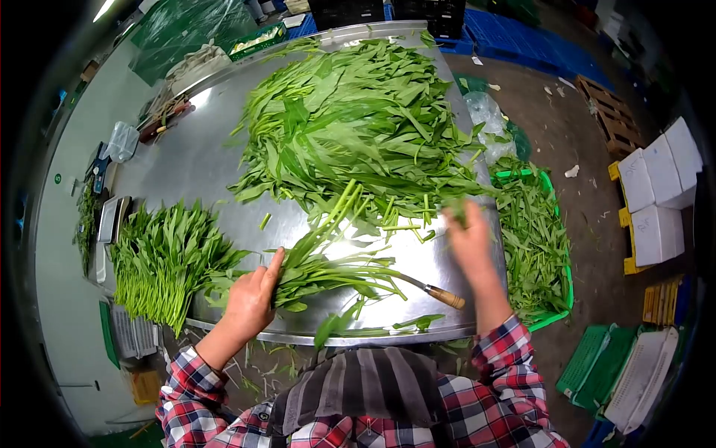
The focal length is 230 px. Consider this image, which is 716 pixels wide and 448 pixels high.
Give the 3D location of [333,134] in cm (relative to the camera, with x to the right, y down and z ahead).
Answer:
(-6.0, -18.6, 44.7)

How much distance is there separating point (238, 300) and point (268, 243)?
0.917 ft

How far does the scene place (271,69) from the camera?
718 millimetres

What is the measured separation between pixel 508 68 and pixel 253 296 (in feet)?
8.660

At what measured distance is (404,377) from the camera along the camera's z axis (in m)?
0.231

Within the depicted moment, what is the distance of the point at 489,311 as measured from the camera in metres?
0.295

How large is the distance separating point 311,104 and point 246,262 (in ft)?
1.411

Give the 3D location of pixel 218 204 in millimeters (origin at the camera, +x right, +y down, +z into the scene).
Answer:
(-441, -62, 605)

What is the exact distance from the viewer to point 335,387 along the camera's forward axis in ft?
0.693

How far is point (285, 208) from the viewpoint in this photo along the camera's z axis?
0.561 metres

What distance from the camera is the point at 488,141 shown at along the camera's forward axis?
83.7 centimetres

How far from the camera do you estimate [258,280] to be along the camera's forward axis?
29.9cm

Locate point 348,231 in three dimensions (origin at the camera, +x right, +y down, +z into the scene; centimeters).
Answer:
(-3.2, 1.5, 50.8)

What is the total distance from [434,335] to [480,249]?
216 mm

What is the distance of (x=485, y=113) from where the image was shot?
85.9 centimetres

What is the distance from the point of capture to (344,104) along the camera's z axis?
449 mm

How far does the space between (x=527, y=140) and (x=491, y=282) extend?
3.322 ft
